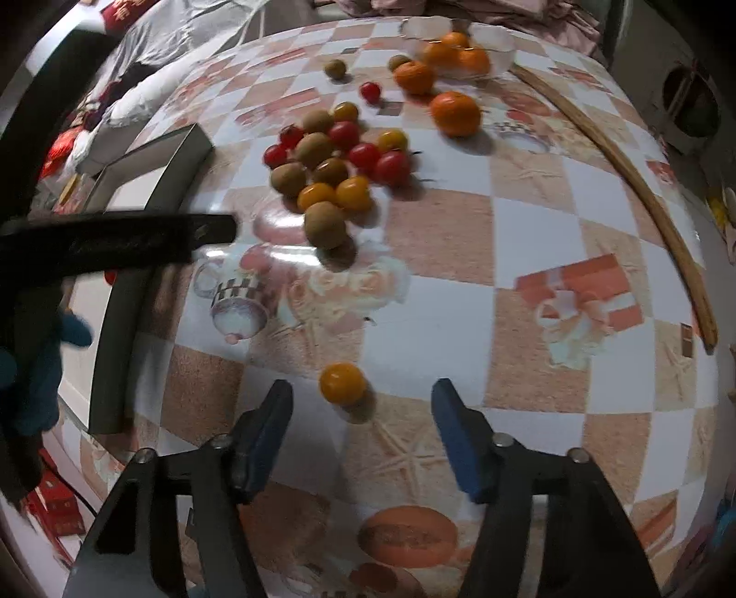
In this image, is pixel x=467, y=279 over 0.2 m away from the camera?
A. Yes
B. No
B
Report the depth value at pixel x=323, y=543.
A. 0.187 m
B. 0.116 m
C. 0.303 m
B
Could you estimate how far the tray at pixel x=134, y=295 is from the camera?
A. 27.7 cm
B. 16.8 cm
B
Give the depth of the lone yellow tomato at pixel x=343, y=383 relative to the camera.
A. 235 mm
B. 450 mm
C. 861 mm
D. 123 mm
D
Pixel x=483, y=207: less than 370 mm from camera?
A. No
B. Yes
B
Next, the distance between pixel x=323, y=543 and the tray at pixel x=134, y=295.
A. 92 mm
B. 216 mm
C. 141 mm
B
